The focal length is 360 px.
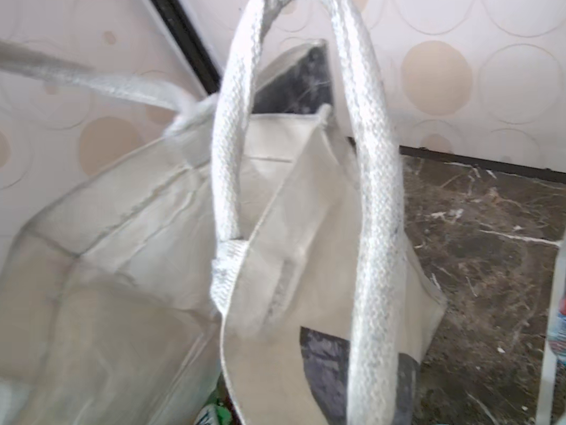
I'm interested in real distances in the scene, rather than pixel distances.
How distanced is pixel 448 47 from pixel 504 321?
0.327 m

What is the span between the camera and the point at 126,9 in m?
0.652

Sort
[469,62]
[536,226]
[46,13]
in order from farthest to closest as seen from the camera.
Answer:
[46,13], [469,62], [536,226]

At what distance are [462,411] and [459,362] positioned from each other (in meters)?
0.047

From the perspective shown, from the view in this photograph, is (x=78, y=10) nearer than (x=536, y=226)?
No

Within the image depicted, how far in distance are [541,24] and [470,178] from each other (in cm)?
19.0

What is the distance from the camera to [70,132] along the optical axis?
62.2 cm

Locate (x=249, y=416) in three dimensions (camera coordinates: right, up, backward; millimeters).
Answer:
(-8, -47, -88)

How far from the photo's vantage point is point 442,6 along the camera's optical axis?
16.36 inches

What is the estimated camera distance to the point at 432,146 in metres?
0.560

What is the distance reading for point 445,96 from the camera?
1.603 feet

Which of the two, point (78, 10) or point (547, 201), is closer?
point (547, 201)

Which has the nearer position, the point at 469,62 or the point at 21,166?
the point at 469,62

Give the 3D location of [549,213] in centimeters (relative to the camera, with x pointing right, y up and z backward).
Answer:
(34.0, 0.2, -39.6)

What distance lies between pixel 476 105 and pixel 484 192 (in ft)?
0.379

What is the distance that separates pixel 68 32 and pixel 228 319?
0.622m

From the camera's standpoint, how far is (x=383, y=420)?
7.0 centimetres

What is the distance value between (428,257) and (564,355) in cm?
27.0

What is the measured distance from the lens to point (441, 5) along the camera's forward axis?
415 millimetres

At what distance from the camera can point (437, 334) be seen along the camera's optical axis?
0.369 meters

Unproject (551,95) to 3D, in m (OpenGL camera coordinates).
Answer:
(0.334, 0.140, -0.395)

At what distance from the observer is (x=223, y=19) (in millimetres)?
648

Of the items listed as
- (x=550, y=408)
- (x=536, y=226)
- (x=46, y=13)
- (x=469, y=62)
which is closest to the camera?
(x=550, y=408)
